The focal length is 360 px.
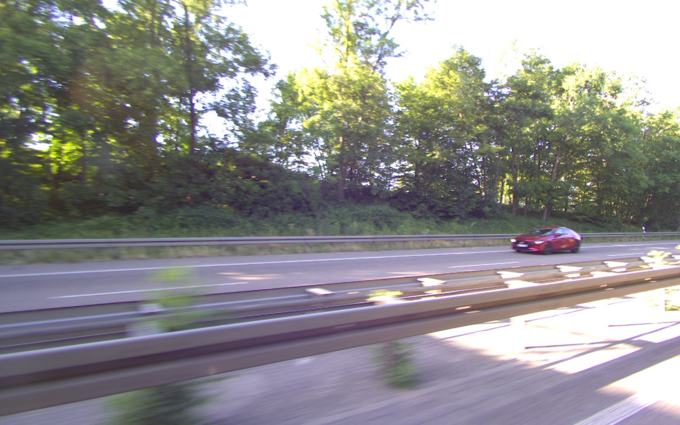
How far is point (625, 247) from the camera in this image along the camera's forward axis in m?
22.5

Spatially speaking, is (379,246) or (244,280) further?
(379,246)

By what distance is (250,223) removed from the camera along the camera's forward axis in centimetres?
2012

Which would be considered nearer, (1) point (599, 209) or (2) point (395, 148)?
(2) point (395, 148)

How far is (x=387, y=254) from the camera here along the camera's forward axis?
16267 millimetres

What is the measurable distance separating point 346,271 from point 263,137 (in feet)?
39.0

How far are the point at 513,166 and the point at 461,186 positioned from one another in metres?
7.98

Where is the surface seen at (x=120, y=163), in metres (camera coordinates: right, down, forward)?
(-10.46, -2.23, 17.57)

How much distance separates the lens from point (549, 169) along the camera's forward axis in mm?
35461

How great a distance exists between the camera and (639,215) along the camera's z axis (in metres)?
41.8

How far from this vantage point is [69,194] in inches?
652

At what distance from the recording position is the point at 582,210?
3704 centimetres

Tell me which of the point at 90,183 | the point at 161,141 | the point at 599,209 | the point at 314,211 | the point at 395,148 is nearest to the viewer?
the point at 161,141

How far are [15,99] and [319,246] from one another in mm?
14616

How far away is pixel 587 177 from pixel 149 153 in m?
39.4

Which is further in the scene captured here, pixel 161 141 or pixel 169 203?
pixel 169 203

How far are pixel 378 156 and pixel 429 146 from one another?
18.0 ft

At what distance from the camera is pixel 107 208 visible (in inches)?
706

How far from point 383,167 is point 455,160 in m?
7.05

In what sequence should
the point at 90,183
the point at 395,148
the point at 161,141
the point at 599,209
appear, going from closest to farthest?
the point at 161,141, the point at 90,183, the point at 395,148, the point at 599,209

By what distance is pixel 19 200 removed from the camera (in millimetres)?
17190

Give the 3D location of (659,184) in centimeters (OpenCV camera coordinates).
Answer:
(3352, -284, 3774)

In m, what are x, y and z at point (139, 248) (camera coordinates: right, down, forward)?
(-7.94, 1.39, 14.57)
